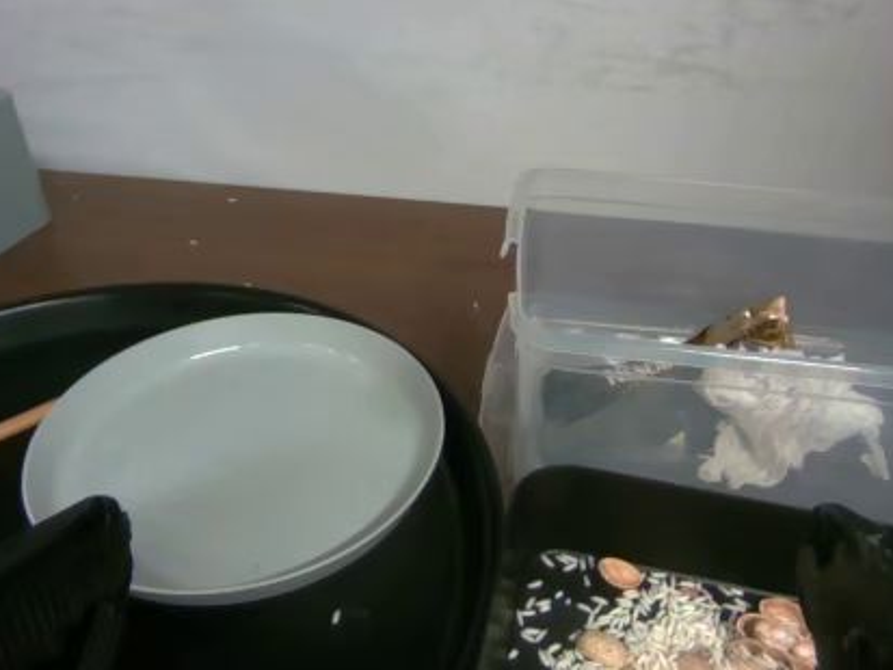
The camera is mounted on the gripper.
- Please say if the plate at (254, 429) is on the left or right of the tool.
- Hmm, left.
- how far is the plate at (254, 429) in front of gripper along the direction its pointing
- I'd say 213 millimeters.
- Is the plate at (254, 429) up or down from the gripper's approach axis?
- The gripper should go down.
